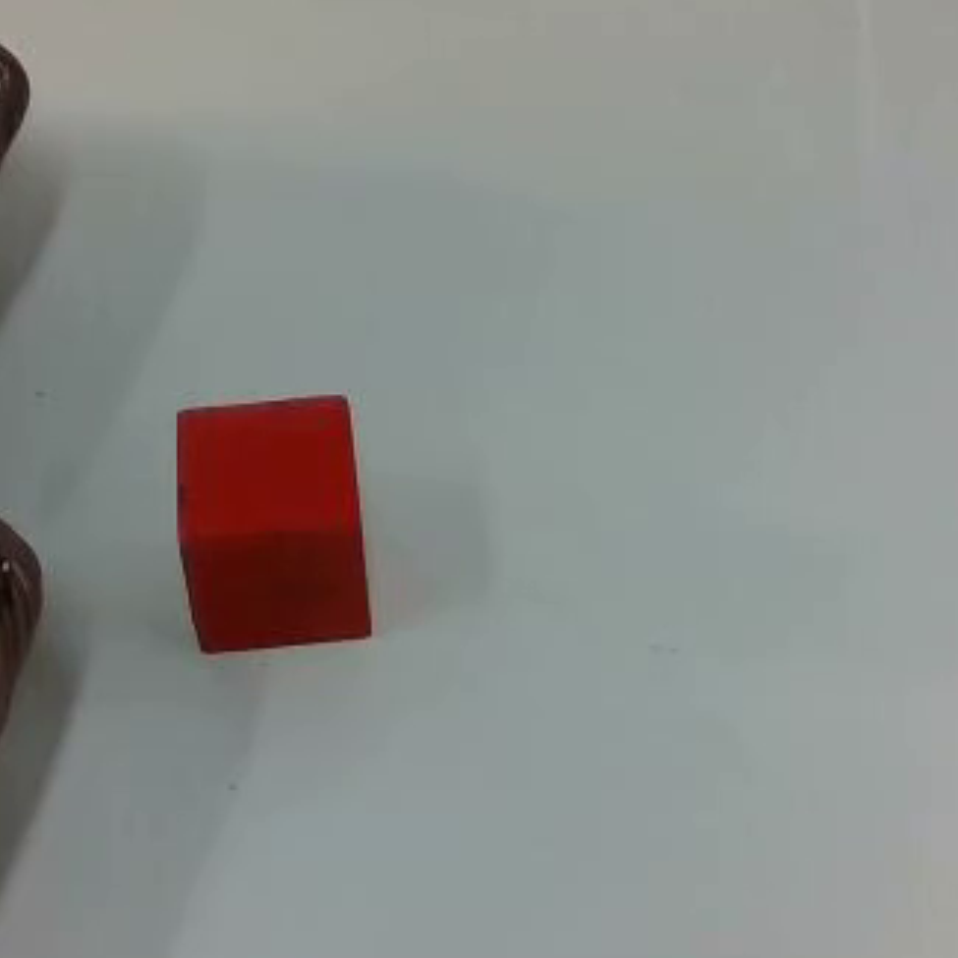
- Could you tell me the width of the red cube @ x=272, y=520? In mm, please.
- Best guess: 48mm.
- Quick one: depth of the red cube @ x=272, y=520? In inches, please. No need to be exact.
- Looks like 18in.
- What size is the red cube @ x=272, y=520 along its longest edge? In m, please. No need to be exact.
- Probably 0.07m.
